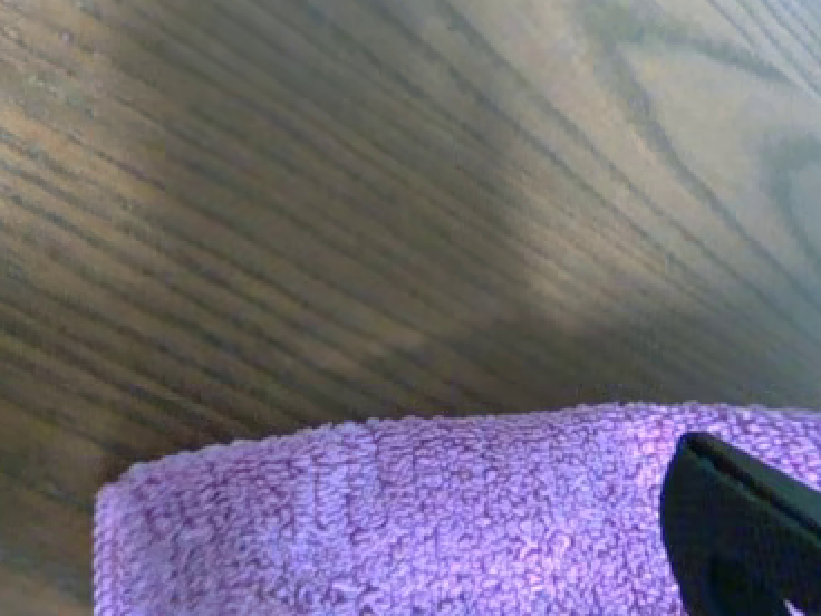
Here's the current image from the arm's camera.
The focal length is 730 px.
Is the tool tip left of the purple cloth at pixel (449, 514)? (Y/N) Y
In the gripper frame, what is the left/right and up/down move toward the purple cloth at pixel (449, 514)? right 1.1 inches; down 1.7 inches
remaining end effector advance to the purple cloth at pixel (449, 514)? 1.2 inches
